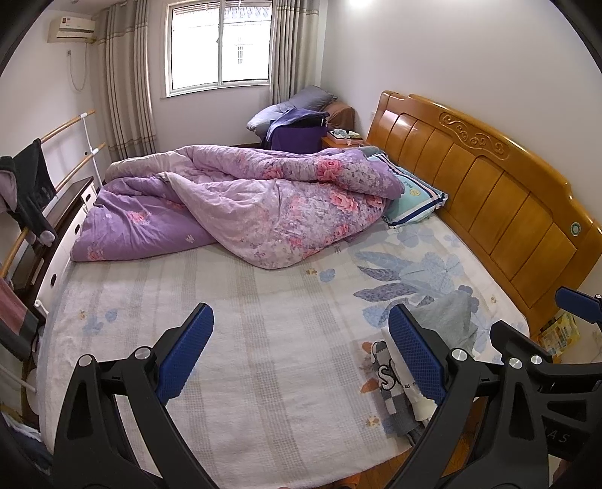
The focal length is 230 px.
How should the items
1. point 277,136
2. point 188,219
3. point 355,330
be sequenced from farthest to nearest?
point 277,136
point 188,219
point 355,330

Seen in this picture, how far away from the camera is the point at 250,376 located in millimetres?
559

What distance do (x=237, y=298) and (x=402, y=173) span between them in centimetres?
122.4

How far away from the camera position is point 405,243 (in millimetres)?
1013

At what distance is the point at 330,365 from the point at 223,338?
331 millimetres

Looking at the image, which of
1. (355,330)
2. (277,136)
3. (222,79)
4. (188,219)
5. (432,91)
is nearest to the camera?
(355,330)

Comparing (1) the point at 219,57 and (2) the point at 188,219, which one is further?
(1) the point at 219,57

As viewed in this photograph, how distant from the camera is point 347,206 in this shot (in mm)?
941

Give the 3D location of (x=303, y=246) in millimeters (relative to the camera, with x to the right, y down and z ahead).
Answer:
(11, 14, 869)

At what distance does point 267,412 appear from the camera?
0.486 meters

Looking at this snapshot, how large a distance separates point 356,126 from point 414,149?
1.088 metres

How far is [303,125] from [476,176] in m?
1.673

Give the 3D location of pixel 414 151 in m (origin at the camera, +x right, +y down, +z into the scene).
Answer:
(0.742, -0.597, 1.296)

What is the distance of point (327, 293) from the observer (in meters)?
0.802

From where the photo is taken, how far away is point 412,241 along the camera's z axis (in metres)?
1.022

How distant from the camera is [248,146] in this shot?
10.110ft

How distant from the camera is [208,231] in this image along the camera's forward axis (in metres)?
0.886

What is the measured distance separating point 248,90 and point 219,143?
2.855 ft

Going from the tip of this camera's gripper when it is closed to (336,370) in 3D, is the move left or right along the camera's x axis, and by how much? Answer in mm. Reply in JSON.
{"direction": "right", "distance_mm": 103}

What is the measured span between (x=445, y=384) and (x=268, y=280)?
31.09 inches

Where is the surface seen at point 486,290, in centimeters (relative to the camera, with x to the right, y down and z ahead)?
(84.9, 21.9, 78.9)

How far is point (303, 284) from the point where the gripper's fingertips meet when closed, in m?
0.704

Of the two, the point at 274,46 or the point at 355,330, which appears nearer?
the point at 355,330

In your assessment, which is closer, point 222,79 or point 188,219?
point 188,219

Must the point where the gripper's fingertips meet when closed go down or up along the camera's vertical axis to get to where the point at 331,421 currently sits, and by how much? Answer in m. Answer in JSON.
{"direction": "down", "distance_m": 0.441}

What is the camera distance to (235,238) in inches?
34.77

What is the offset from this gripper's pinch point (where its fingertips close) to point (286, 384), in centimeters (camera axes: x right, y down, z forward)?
(-4.0, 36.0, 42.2)
